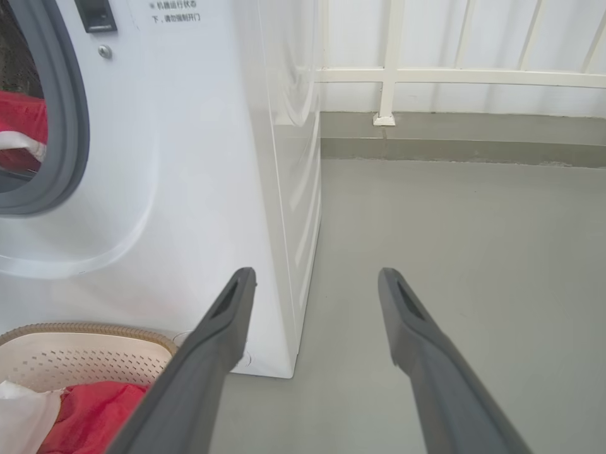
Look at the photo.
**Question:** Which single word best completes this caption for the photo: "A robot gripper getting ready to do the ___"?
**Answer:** Laundry

**Question:** Pick the farther one: the point at 516,235 or the white railing located at 503,75.
**Answer:** the white railing located at 503,75

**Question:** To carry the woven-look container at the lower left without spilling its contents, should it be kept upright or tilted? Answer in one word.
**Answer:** Upright

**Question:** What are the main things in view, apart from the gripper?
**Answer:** A white washing machine, a basket, red and white fabric, a railing and a grey floor

